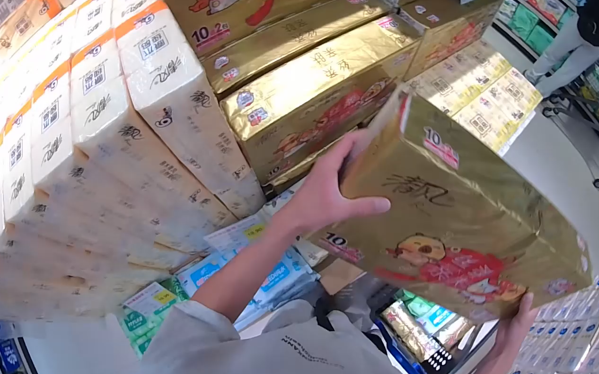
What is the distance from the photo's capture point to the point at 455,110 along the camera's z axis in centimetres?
65.4

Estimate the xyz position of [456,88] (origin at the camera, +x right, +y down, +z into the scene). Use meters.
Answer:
(0.424, -0.264, 0.678)

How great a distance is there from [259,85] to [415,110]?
0.958 ft

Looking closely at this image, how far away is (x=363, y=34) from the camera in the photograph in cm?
50.7

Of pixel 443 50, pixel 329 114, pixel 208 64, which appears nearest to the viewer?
pixel 208 64

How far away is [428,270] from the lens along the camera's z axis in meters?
0.384

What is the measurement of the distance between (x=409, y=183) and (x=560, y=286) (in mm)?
319

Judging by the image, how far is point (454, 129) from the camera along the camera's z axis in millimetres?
280

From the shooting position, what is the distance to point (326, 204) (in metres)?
0.335

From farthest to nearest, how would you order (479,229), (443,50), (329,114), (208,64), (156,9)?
1. (443,50)
2. (329,114)
3. (208,64)
4. (156,9)
5. (479,229)

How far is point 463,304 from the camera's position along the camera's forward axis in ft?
1.374

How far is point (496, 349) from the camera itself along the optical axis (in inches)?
14.83

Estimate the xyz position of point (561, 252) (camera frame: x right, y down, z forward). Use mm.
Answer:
(331, 97, 255)

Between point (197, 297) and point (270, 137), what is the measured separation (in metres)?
0.286

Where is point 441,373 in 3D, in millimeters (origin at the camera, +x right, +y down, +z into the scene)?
(468, 674, 782)

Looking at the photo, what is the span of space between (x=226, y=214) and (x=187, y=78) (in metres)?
0.443

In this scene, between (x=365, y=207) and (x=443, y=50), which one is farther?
(x=443, y=50)

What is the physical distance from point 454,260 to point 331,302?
1190 mm

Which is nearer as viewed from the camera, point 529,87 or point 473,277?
point 473,277

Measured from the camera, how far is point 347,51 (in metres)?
0.493

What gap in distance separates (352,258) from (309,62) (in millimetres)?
341

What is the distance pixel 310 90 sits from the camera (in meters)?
0.469
